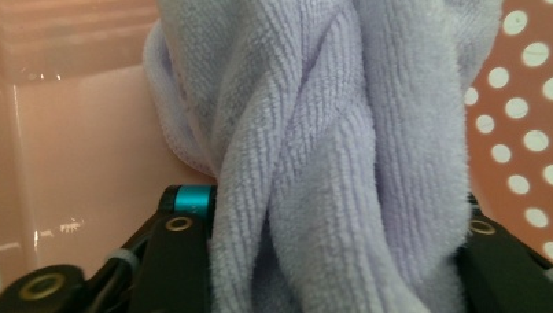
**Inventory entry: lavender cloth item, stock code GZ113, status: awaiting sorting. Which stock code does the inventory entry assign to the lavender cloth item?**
The stock code assigned to the item is GZ113.

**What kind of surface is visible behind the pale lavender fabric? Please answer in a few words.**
A glossy, peach-coloured surface

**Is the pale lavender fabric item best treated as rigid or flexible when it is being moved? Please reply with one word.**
Flexible

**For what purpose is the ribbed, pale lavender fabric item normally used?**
It is normally used for drying or wiping.

**which one closer to camera, the point at (367, 190) or the point at (180, 202)?**
The point at (367, 190), I think.

